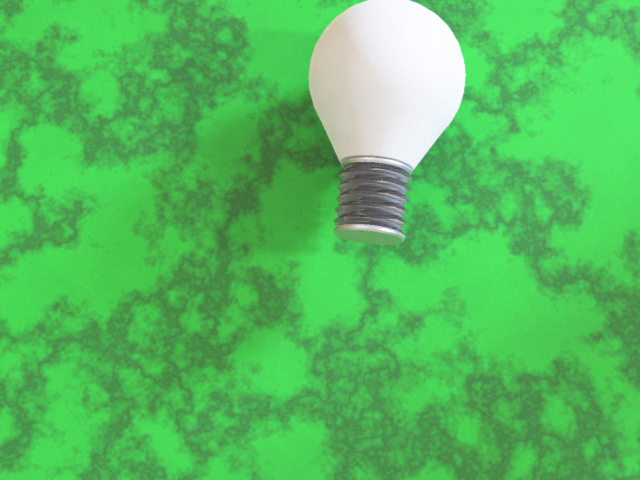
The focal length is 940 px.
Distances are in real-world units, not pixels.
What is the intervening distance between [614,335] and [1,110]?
249 millimetres

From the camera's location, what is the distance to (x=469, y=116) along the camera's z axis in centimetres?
36.5

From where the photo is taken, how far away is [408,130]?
0.318 meters

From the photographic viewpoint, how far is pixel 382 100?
0.313 m

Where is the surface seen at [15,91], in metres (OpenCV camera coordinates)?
(-0.119, -0.058, 0.367)

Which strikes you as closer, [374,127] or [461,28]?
[374,127]

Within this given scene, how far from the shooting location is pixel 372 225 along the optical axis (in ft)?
1.036

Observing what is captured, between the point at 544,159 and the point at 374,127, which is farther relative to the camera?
the point at 544,159

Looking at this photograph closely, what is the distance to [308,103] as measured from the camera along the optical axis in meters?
0.366

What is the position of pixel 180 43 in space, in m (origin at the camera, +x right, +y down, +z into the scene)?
(-0.055, -0.077, 0.370)

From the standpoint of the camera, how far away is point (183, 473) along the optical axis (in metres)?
0.339

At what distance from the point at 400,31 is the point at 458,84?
0.094 ft

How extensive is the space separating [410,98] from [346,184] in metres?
0.037

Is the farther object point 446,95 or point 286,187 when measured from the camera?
point 286,187

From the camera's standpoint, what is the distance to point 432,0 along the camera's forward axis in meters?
0.374

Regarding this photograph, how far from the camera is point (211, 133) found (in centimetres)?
36.3

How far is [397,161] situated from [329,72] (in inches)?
1.50

